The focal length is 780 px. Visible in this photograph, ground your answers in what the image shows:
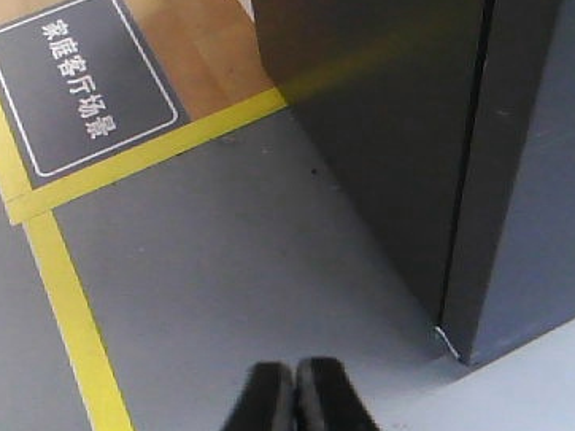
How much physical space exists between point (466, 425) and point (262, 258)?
384 millimetres

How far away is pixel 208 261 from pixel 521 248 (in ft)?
1.792

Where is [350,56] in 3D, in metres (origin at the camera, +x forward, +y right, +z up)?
(0.932, 0.075, 0.190)

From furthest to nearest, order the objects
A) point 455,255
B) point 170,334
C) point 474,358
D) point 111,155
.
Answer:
1. point 111,155
2. point 170,334
3. point 474,358
4. point 455,255

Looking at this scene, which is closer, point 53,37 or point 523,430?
point 523,430

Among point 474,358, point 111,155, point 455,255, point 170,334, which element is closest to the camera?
point 455,255

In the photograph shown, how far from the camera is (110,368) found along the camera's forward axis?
115.7 cm

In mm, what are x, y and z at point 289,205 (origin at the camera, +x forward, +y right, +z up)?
(1251, 3, 14)

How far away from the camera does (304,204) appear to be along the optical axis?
1.250 metres

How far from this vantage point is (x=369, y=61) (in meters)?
0.876

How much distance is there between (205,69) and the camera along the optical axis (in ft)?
4.616

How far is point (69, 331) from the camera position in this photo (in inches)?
46.98

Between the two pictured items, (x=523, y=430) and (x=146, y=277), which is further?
(x=146, y=277)

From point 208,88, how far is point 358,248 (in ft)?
1.363

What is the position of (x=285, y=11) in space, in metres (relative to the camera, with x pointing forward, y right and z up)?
(1.100, -0.004, 0.287)

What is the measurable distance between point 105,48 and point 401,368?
2.649 feet

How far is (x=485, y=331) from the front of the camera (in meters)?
0.972

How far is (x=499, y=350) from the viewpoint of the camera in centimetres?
106.5

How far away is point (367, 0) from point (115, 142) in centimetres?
67.9

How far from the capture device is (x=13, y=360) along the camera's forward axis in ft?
3.877

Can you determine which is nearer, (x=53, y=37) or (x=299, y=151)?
(x=299, y=151)

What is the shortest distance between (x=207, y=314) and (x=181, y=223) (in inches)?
6.51

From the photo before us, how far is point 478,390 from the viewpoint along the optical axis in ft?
3.567
